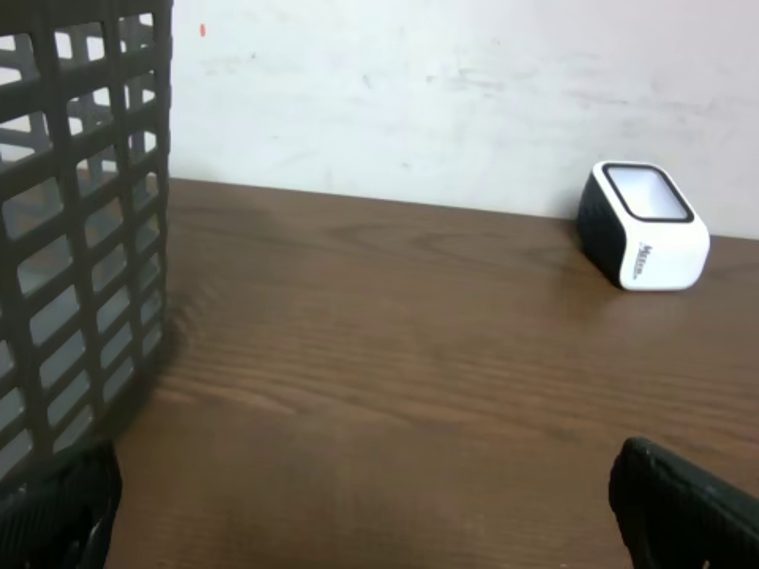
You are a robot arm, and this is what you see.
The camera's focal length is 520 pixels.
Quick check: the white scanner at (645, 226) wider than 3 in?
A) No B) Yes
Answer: B) Yes
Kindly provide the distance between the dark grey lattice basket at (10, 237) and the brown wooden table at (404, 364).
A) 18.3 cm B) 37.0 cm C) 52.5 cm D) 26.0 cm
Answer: D) 26.0 cm
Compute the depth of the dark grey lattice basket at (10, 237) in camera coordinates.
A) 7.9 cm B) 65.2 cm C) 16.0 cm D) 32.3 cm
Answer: C) 16.0 cm
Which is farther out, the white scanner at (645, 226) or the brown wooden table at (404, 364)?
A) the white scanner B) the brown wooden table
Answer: A) the white scanner
